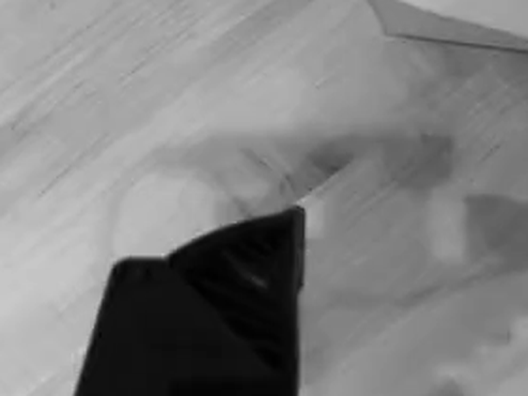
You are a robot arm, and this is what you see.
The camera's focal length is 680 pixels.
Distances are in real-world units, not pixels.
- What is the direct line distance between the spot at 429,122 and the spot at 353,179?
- 5.6 cm.
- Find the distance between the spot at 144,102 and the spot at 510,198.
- 22.4 cm.
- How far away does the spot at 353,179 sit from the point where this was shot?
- 40.2 cm.
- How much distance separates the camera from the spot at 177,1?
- 41.2 cm.
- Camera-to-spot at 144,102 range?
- 41.0 cm.
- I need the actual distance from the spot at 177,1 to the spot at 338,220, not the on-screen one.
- 16.3 cm.
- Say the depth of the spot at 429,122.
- 40.2 cm.
